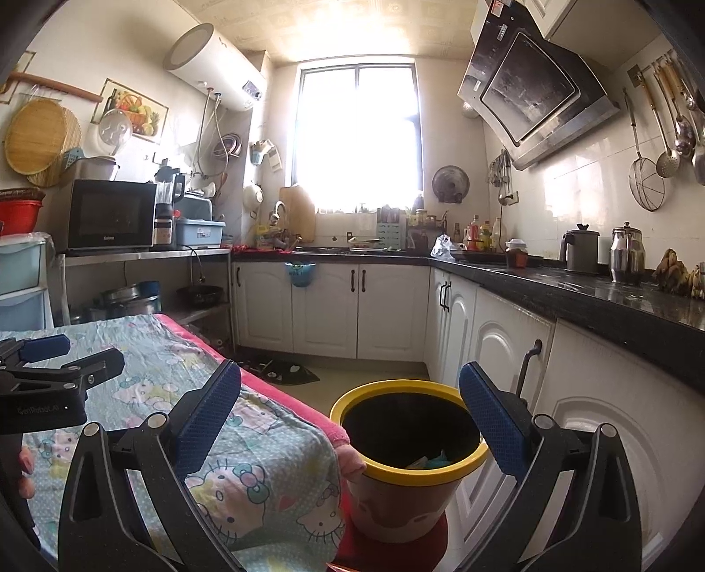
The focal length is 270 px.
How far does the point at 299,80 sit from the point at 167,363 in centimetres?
276.6

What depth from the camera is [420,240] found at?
190.9cm

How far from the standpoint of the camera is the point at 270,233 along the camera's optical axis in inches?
79.76

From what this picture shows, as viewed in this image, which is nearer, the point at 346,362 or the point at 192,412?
the point at 192,412

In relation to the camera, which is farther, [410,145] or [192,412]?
[410,145]

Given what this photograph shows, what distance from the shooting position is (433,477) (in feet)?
0.844

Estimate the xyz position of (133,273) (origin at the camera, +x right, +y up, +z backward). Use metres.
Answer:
(-1.248, 0.092, -1.189)

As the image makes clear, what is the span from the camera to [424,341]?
1.559m

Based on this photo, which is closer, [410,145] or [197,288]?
[197,288]

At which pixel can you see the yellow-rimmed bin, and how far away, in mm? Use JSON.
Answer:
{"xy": [410, 440], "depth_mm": 499}

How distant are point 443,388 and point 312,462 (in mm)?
326

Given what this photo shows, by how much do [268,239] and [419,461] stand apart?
6.334ft

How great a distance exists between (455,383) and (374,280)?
0.838 meters

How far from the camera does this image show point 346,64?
6.565ft

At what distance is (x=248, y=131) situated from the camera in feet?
5.881

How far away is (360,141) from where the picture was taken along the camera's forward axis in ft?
6.843

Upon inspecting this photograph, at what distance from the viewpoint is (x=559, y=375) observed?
270 millimetres

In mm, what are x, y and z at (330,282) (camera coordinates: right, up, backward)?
(-112, 42, -1589)
